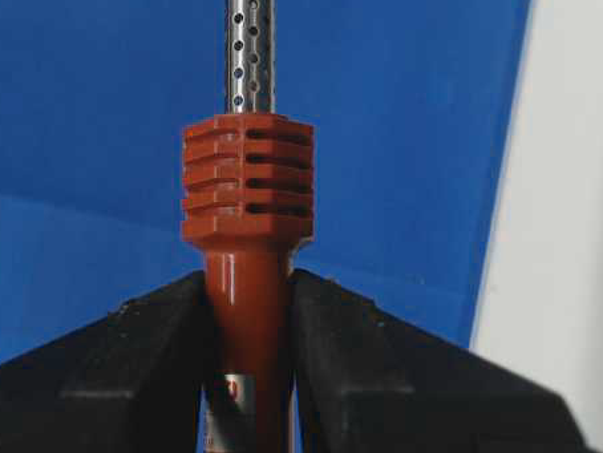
- Report the depth value at the surface at (x=430, y=17). (Unit: mm)
= 348
- Between the surface at (x=72, y=428) and the surface at (x=287, y=238), which is at greater depth?
= surface at (x=287, y=238)
- How much more distant than the surface at (x=250, y=162) is the surface at (x=5, y=180) (mm)?
= 177
